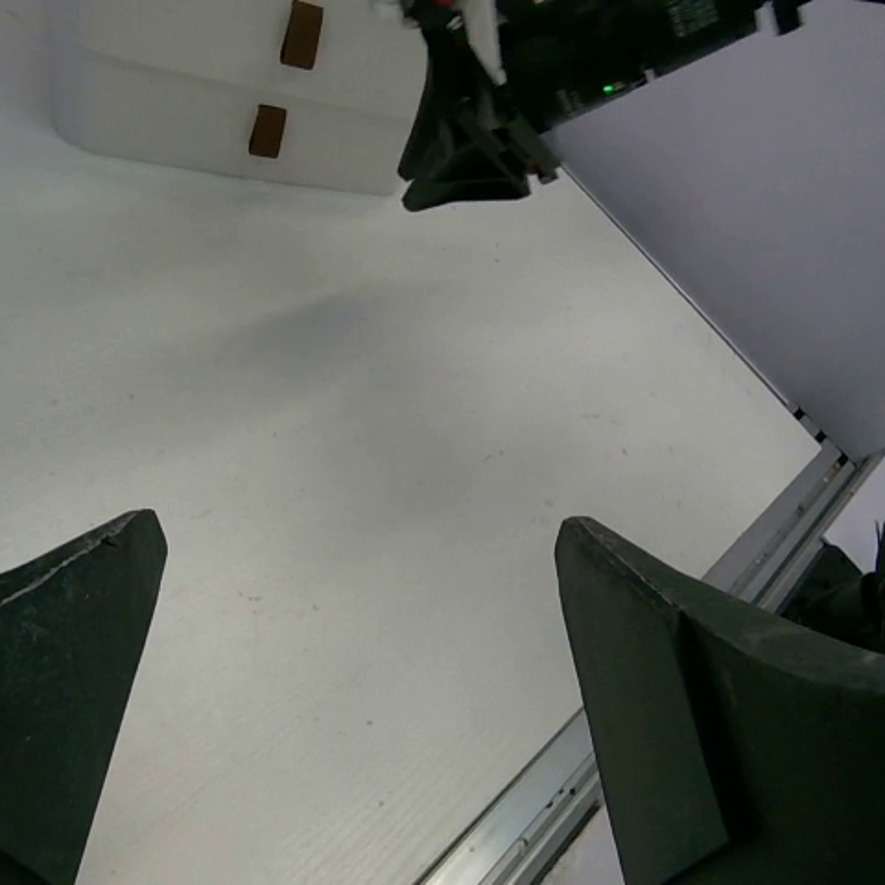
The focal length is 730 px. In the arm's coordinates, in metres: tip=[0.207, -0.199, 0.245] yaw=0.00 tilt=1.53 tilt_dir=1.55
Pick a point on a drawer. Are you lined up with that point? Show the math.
Drawer: pixel (225, 41)
Spot straight below the gripper: (163, 769)
Offset right in the picture ≈ -0.057 m, after correcting for the viewing angle (in raw pixels, the point is right of the landing spot)
Offset up in the picture ≈ 0.392 m
Picture right, in the arm's axes = (cos(yaw), sin(yaw)) = (cos(0.00), sin(0.00)) = (1.000, 0.000)
Picture up, in the arm's axes = (-sin(yaw), cos(yaw)) = (0.000, 1.000)
Move = offset right * picture right + offset up * picture up = -0.057 * (1.000, 0.000) + 0.392 * (0.000, 1.000) = (-0.057, 0.392) m
Target = tip + move = (0.207, -0.199) + (-0.057, 0.392) = (0.150, 0.193) m
Distance to move = sqrt((-0.057)^2 + 0.392^2) = 0.396 m
Lined up (within 0.02 m)? 0.396 >= 0.02, so no
